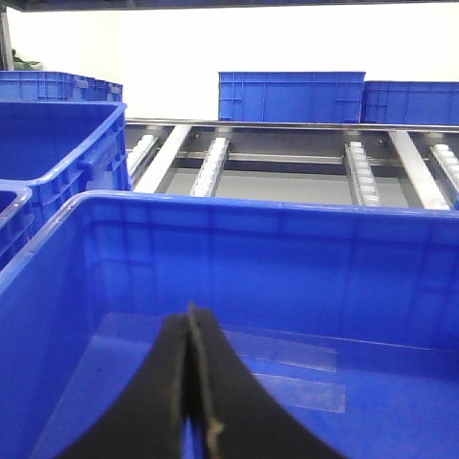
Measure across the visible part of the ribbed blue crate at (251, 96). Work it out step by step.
Actual size ≈ 42.8 cm
Opposite edges: (219, 97), (360, 97)
Size in pixels = 360 − 219 = 141 px
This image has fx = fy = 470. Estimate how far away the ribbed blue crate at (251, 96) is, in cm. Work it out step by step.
Distance = focal length × actual size / size in pixels = 470 × 42.8 / 141 = 142.7 cm
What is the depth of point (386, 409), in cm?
44.4
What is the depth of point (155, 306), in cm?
55.2
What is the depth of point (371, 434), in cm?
42.4
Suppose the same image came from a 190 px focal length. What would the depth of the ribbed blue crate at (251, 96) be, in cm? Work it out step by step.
Distance = focal length × actual size / size in pixels = 190 × 42.8 / 141 = 57.7 cm
